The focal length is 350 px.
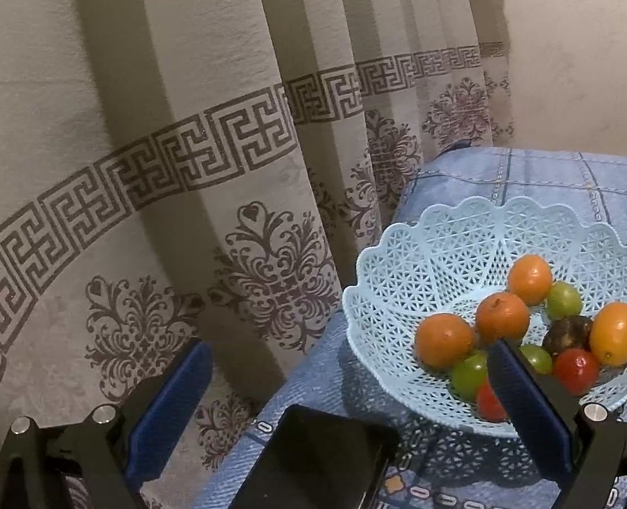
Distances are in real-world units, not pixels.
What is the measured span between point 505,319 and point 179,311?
0.835ft

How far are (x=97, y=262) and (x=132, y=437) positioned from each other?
0.186m

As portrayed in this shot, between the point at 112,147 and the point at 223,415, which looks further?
the point at 223,415

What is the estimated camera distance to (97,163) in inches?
8.13

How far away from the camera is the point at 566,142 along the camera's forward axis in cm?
87.7

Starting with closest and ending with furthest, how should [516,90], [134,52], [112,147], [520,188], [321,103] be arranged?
[134,52] → [112,147] → [321,103] → [520,188] → [516,90]

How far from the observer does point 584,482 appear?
39 millimetres

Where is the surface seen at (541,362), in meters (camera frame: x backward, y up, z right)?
(-0.159, -0.063, 0.129)

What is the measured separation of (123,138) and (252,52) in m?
0.112

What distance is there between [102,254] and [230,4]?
191 millimetres

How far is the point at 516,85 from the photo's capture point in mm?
892

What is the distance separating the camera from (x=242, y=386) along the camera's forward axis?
334 mm

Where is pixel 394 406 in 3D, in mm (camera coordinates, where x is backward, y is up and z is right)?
(-201, -98, 50)

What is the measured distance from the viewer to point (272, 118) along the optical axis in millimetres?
217

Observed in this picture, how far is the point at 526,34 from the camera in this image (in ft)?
2.541

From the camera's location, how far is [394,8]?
38.4cm

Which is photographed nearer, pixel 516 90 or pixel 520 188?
pixel 520 188

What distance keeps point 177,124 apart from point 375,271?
0.176 m

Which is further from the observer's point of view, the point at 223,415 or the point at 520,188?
the point at 520,188

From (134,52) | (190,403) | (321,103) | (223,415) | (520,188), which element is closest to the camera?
(190,403)

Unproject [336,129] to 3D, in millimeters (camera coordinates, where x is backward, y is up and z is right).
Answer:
(-307, 117, 20)

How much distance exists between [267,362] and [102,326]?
0.156 m

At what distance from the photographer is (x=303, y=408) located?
0.696 ft
